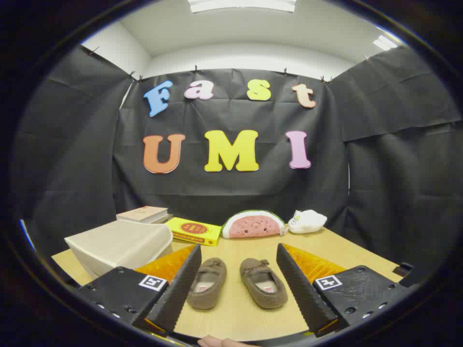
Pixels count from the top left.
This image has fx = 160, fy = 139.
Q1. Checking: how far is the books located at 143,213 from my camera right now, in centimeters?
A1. Roughly 64.0 centimeters.

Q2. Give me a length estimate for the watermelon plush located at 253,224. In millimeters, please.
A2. That's around 279 millimeters.

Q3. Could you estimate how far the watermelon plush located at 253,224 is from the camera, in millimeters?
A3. I'd estimate 672 millimeters.

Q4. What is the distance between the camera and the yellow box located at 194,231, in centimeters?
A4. 62.3 centimeters or so.

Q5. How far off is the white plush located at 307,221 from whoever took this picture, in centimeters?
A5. The depth is 68.0 centimeters.

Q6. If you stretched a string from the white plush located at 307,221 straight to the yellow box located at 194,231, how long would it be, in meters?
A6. About 0.529 meters.

